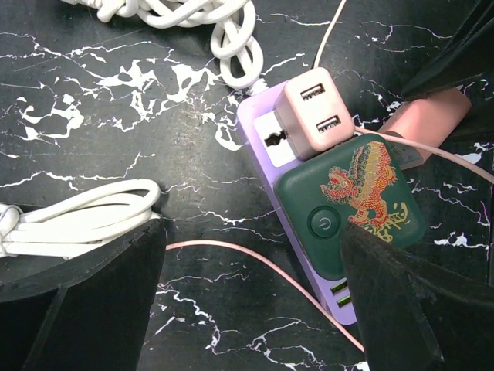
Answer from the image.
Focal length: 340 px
To reach the plug seen at (316, 121), the hand has to go right.
From the end effector fingertips to the purple power strip it is 0.084 meters.
The estimated depth of the plug seen at (316, 121) from the camera is 0.168 meters.
